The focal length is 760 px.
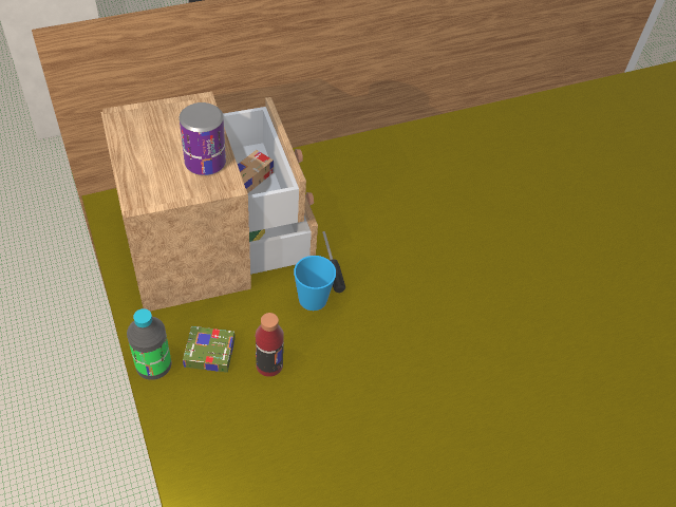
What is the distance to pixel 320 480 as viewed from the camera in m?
1.300

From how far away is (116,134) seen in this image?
1.397m

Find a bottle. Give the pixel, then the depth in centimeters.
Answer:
[149,345], 131.1 centimeters

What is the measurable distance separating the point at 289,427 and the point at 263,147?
58.1cm

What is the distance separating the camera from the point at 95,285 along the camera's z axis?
259.9 centimetres

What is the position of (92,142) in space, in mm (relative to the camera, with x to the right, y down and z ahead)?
(-601, -273, 1855)

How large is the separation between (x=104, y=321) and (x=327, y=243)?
120.0 cm

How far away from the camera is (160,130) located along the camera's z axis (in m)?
1.411

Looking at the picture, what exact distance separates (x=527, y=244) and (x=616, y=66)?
1046 mm

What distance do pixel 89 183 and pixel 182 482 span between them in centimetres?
95.4

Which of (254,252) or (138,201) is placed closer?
(138,201)

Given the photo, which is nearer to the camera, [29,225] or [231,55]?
[231,55]

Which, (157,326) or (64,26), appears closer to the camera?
(157,326)

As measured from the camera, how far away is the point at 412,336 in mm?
1496

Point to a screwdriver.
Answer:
(339, 279)

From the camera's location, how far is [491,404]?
1415mm

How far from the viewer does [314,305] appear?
59.03 inches

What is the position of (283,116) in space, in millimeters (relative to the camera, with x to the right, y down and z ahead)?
(-145, -365, 2035)

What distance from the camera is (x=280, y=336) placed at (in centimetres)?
134.1
